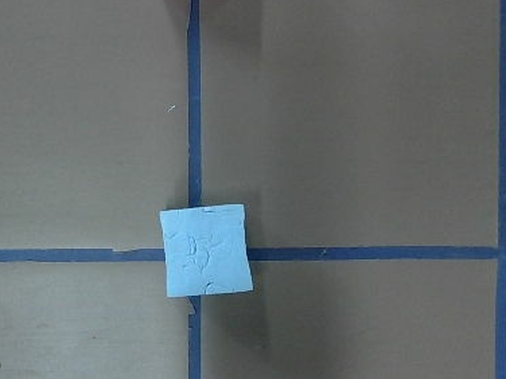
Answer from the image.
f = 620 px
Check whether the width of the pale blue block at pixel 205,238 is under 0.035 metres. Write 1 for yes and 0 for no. 0
